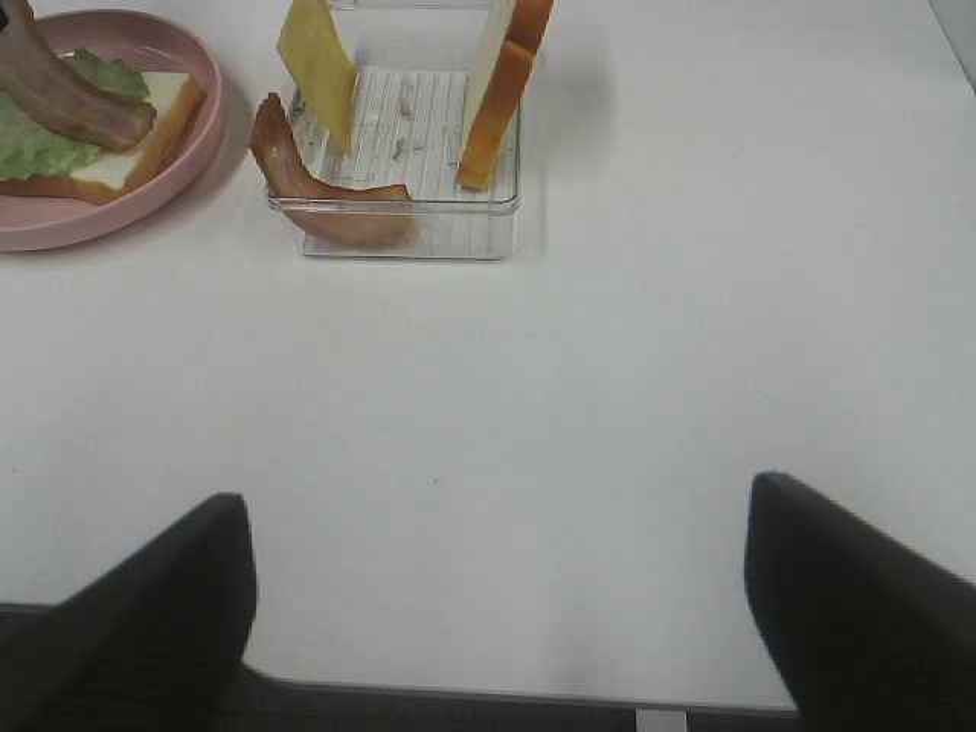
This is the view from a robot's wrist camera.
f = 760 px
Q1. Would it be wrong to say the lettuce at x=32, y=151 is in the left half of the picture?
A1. No

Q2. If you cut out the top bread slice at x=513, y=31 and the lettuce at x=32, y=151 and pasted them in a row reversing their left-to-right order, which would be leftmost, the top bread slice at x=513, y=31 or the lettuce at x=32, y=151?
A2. The top bread slice

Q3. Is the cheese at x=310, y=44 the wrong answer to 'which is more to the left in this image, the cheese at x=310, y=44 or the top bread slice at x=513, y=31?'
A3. No

